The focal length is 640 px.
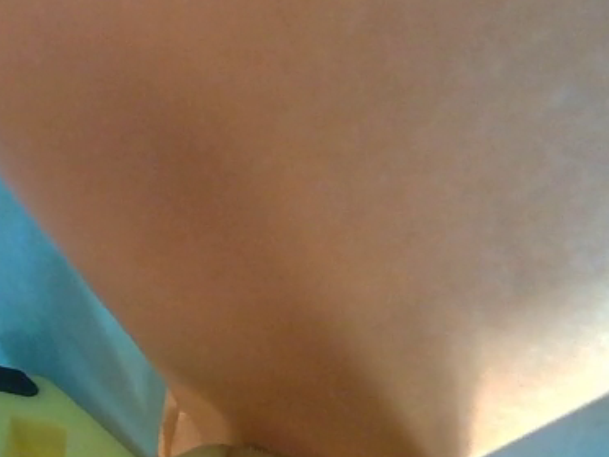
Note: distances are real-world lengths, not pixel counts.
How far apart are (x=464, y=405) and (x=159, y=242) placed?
46 mm

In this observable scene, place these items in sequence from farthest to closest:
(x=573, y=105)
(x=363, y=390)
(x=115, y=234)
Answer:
(x=115, y=234), (x=363, y=390), (x=573, y=105)

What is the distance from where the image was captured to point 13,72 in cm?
10.2

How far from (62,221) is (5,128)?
21 mm

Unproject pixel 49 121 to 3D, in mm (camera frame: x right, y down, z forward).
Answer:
(-41, -17, 99)

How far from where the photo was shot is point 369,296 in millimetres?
69

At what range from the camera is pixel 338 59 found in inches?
2.49

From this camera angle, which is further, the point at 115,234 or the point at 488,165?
the point at 115,234

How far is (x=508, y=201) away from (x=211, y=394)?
53mm

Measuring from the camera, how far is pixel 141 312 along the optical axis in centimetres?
9.8

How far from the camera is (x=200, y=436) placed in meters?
0.097

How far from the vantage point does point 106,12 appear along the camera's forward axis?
8.2 centimetres

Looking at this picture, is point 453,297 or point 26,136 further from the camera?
point 26,136

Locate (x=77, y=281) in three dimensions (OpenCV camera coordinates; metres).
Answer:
(-0.040, 0.009, 0.109)

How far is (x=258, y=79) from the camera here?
0.229 ft

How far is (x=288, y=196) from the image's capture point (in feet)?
0.237

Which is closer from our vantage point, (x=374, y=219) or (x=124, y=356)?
(x=374, y=219)

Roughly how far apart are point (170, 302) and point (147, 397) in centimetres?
2.3

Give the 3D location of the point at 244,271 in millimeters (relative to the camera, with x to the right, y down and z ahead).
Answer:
(-8, 5, 80)

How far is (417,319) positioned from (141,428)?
6.4 cm

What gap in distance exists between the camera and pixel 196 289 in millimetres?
87

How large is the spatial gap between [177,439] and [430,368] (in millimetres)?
53

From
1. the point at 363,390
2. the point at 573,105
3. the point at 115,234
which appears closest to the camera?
the point at 573,105
